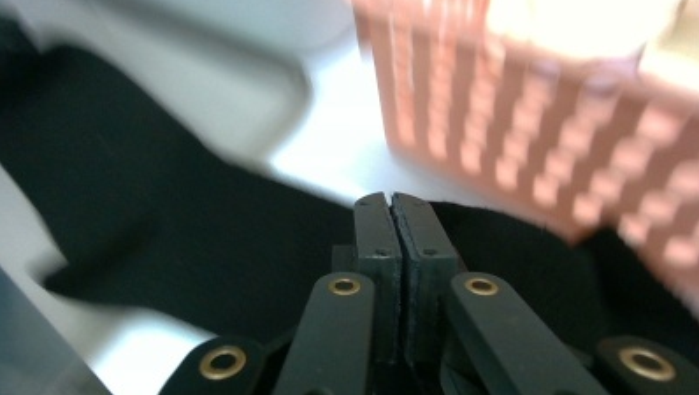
**Estimate the camera's range to the sock at (x=160, y=209). Use a full sentence.**
Seen from the camera, the sock at (x=160, y=209) lies at a depth of 7.0 in.

**How much distance separates the camera from the surface at (x=158, y=81)? Use a full sentence.**
From the viewpoint of this photo, the surface at (x=158, y=81) is 9.2 in away.

**camera to the surface at (x=288, y=106) distance pls
Use a full sentence.**
Relative to the camera, the surface at (x=288, y=106) sits at a depth of 8.1 in.

